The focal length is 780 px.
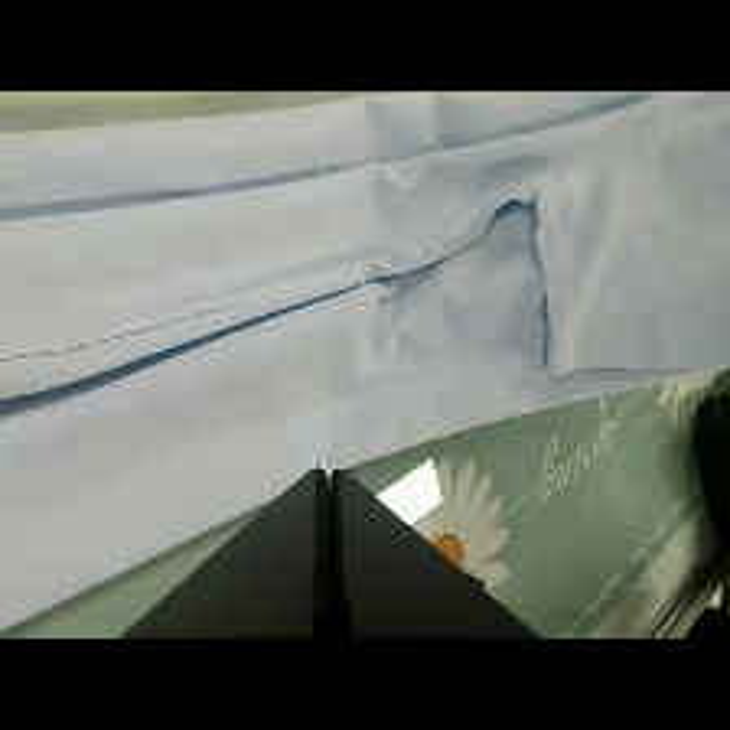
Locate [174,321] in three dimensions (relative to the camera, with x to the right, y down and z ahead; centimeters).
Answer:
(-6.4, -2.2, 30.3)

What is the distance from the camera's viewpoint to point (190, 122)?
0.303 metres

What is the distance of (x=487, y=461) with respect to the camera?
1.443 ft

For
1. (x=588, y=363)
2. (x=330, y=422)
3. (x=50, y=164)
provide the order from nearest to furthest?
(x=50, y=164)
(x=330, y=422)
(x=588, y=363)

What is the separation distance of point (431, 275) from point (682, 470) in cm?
32.7

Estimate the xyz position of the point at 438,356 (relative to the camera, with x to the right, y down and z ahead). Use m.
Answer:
(0.051, -0.011, 0.407)

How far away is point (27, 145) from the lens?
26.2 cm

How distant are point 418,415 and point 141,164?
7.31 inches

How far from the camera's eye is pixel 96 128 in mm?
277

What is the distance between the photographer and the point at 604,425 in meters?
0.525

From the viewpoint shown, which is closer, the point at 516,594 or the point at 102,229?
the point at 102,229

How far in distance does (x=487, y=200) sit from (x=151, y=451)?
237 mm

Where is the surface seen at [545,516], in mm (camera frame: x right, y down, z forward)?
(127, 86, 482)

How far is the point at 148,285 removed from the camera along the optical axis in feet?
0.965

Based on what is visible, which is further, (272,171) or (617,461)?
(617,461)

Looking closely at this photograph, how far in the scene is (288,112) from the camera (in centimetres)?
33.4

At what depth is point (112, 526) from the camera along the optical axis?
0.288m

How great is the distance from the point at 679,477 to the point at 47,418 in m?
0.497

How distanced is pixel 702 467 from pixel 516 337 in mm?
273

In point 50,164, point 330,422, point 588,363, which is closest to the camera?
point 50,164

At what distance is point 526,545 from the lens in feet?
1.541

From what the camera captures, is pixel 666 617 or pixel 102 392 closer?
pixel 102 392

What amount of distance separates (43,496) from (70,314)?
6.4 centimetres
